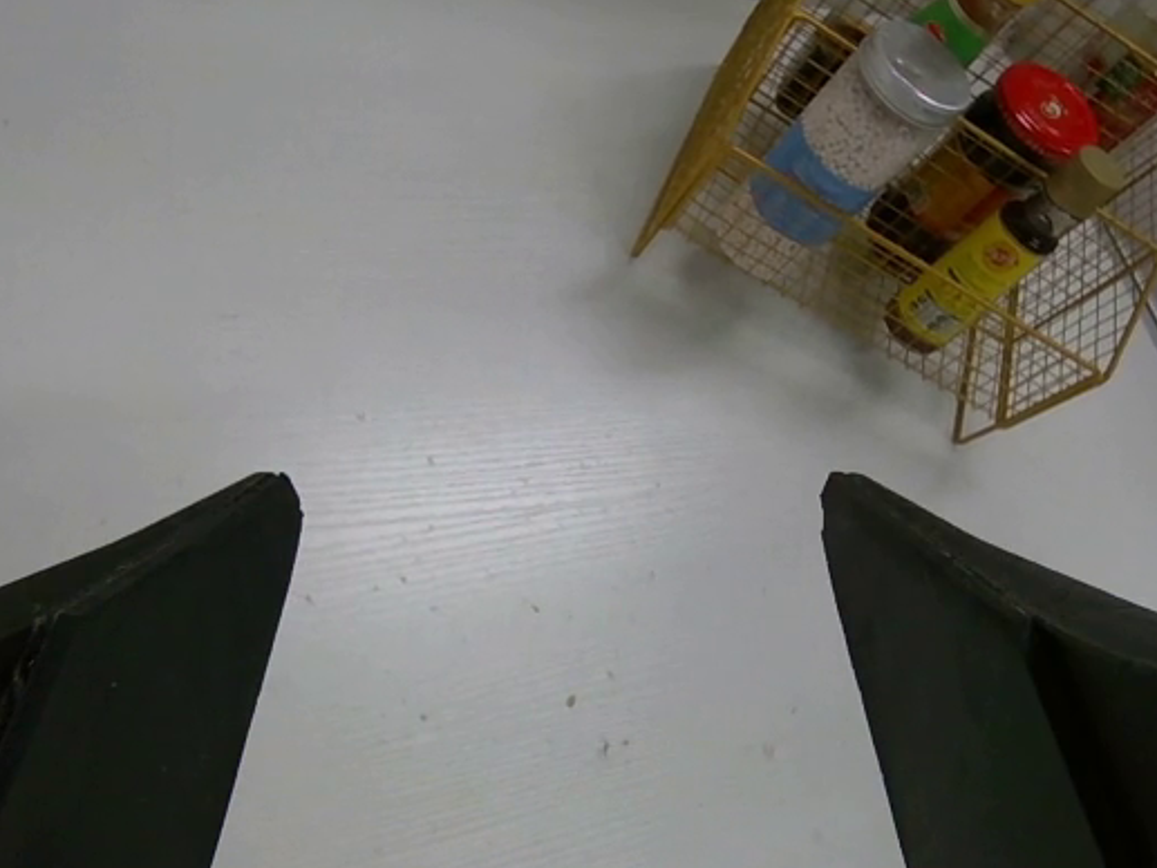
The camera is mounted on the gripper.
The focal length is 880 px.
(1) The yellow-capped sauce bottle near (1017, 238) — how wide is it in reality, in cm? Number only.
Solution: 3.7
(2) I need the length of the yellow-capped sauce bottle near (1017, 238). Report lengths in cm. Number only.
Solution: 16.2
